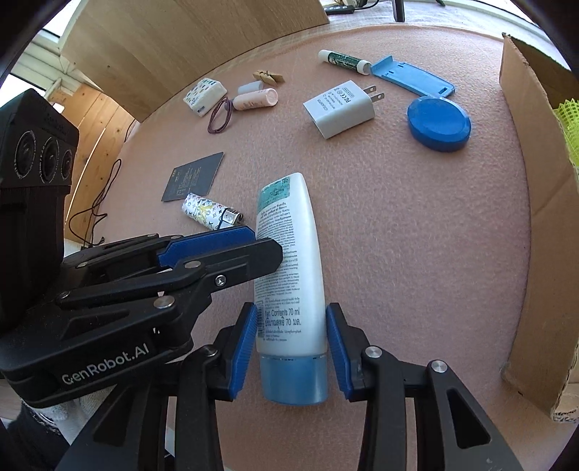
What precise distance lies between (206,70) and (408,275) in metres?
0.484

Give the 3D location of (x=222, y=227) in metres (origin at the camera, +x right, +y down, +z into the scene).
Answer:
(-0.055, -0.018, 0.171)

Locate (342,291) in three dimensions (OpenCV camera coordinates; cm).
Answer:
(3.1, 2.5, 13.3)

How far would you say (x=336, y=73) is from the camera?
0.172m

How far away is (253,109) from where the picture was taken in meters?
0.209

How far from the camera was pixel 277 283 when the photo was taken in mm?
109

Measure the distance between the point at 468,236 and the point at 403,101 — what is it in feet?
0.383

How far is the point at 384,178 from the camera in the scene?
0.134m

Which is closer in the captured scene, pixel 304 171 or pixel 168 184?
pixel 304 171

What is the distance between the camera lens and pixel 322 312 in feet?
0.344

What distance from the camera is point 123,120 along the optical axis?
45.2 centimetres

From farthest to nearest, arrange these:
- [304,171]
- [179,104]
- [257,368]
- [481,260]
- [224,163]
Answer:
[179,104] > [224,163] > [304,171] > [257,368] > [481,260]

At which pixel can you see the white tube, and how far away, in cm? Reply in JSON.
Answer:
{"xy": [290, 235], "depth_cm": 11.1}

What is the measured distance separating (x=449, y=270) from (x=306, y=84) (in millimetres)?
217

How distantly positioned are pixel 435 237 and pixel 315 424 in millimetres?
139

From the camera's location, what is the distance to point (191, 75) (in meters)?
0.317

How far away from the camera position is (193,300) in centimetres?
7.0

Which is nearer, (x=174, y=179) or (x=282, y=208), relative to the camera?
(x=282, y=208)
